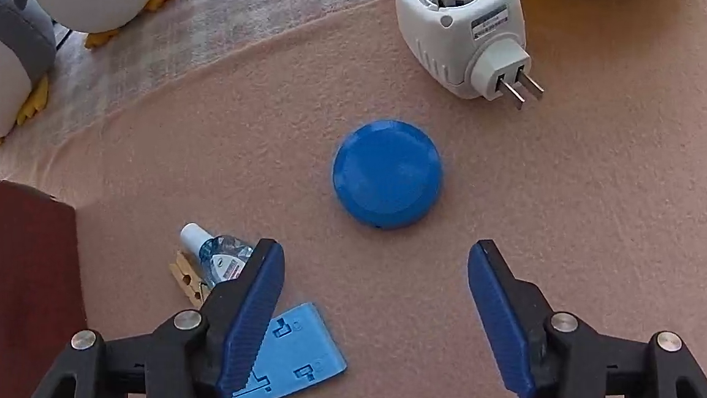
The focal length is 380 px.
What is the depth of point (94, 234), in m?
0.20
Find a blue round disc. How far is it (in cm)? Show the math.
Pixel: (386, 174)
Opposite edges: (334, 156), (439, 191)
Apparent size = sqrt((439 - 334)^2 + (191 - 156)^2) = 111 px
Real size ≈ 5.1 cm
Distance from the camera = focal length * real size / apparent size = 380 * 5.1 / 111 = 17.5 cm
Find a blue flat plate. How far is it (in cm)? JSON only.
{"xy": [290, 360], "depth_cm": 15.3}
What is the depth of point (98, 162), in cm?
21.6
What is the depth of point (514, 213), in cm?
16.7
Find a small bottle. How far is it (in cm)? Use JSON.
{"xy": [217, 252], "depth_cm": 16.6}
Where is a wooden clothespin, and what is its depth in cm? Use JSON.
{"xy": [186, 277], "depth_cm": 17.0}
